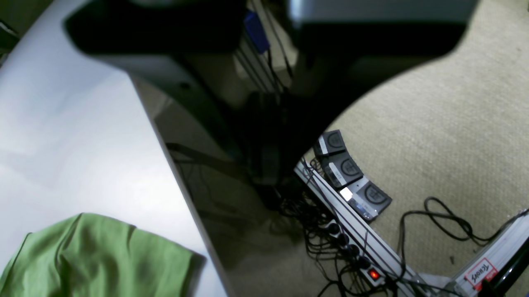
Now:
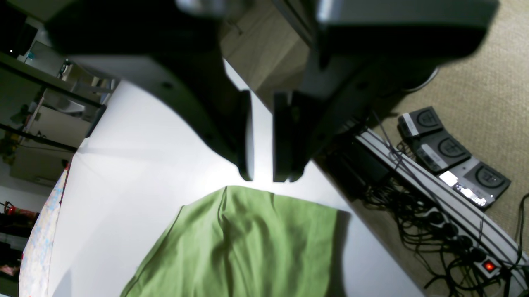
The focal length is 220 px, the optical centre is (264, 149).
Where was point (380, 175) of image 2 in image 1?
[294, 188]
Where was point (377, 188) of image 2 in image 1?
[291, 201]
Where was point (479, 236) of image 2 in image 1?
[364, 246]
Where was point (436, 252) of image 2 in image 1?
[332, 259]
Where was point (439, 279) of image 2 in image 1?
[333, 284]
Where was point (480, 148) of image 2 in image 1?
[370, 169]
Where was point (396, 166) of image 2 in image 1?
[307, 181]
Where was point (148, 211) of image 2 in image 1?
[0, 232]
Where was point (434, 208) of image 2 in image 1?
[333, 220]
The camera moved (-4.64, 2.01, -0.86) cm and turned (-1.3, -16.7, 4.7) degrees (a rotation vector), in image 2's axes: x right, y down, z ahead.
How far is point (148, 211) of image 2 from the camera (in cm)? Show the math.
In image 1: (0, 232)
Lens distortion: too large to triangulate
Depth by eye ≈ 34.2 cm
